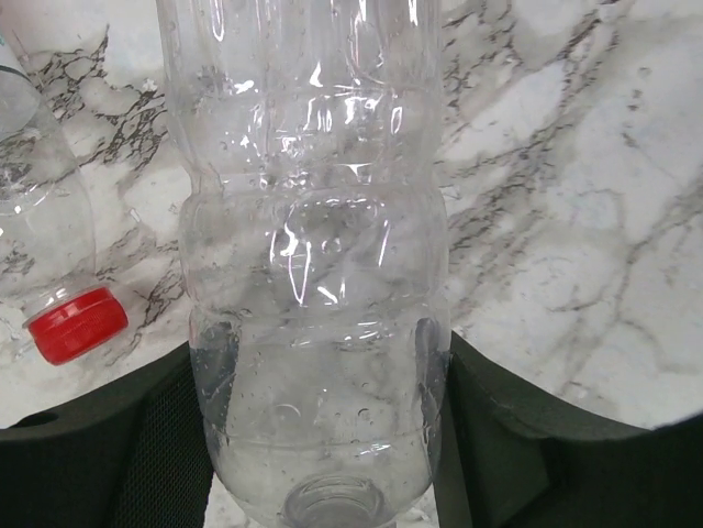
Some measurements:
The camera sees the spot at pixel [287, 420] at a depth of 0.095 m.
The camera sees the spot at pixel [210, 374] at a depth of 0.099 m.
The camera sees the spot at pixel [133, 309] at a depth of 0.216 m.
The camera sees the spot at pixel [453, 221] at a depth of 0.233 m.
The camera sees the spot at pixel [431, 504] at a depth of 0.234 m.
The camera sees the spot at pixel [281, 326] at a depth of 0.095 m.
